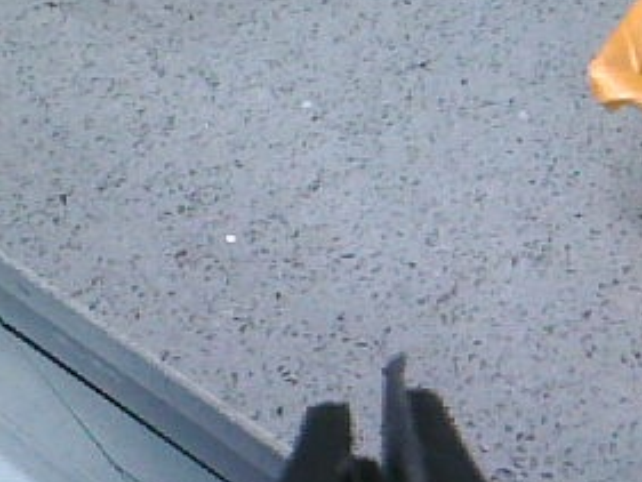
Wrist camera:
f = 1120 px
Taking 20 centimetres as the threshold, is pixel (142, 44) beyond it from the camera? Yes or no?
Yes

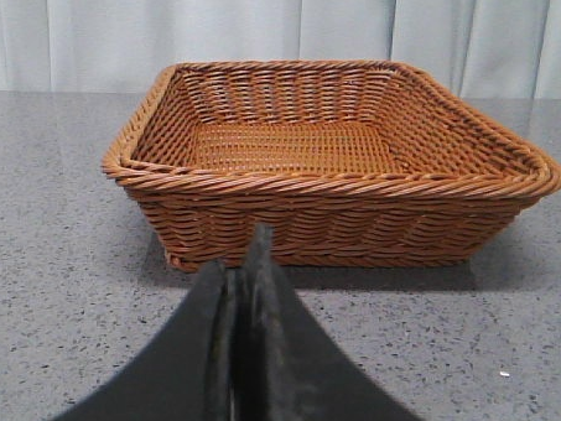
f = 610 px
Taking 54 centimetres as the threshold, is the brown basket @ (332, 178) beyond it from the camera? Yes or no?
No

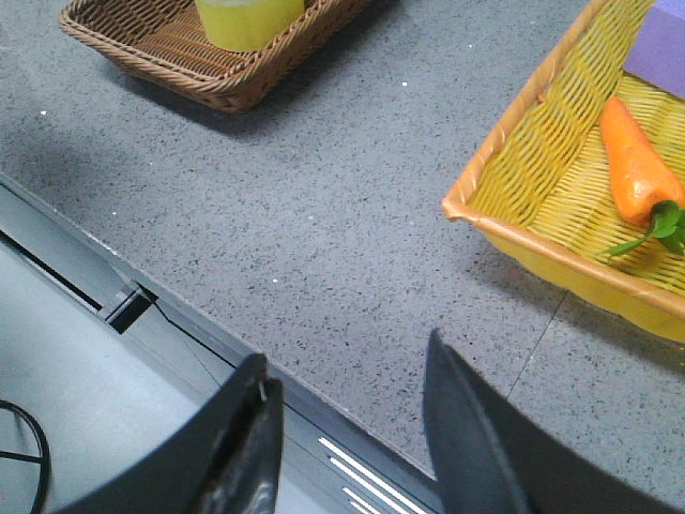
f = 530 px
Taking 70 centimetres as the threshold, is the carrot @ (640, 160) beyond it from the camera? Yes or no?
No

